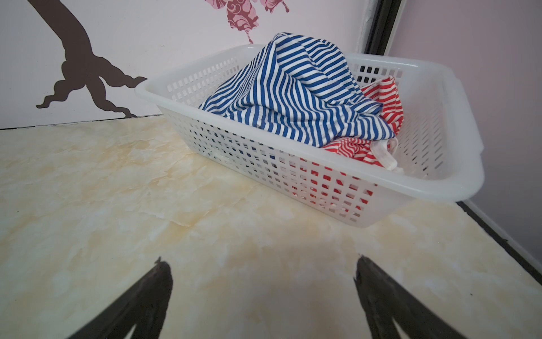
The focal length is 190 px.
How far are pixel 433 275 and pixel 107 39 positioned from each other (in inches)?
23.49

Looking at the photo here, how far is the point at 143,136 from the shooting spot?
355 mm

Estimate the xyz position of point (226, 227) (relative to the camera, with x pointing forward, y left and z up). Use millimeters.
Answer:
(215, 42, -69)

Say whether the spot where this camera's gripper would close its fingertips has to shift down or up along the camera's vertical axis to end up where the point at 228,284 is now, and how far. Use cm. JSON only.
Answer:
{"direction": "down", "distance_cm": 5.4}

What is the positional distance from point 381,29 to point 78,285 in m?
0.587

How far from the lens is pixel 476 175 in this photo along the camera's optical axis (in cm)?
11.5

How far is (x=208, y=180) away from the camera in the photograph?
0.876ft

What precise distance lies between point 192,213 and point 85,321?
11.5cm

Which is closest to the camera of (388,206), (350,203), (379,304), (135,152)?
(379,304)

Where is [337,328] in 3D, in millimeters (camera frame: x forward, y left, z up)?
(148, -58, -122)

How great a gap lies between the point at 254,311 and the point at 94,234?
0.195 metres

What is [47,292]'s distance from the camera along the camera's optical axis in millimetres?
173

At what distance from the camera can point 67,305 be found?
16.5 cm

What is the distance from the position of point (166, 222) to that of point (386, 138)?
281 millimetres

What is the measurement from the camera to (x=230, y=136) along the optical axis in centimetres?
19.5

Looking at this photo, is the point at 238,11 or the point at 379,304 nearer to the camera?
the point at 379,304

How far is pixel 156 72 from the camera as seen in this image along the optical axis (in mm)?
417

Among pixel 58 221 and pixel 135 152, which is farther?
pixel 135 152

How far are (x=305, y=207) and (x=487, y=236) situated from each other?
0.603 feet

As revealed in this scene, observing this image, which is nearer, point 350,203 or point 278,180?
point 350,203

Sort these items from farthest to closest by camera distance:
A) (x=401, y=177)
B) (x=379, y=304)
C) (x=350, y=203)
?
(x=350, y=203)
(x=401, y=177)
(x=379, y=304)

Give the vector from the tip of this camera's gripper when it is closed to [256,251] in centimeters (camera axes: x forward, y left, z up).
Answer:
(9.9, 0.6, -3.5)

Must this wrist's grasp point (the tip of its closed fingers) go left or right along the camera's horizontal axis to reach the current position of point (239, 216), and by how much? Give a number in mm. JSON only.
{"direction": "left", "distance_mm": 27}

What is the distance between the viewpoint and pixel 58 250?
202 mm

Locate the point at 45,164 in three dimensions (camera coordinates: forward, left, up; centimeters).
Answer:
(30.8, 35.5, -0.5)

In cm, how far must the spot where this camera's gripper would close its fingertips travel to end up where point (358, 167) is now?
8.6

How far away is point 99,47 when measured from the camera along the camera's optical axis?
378mm
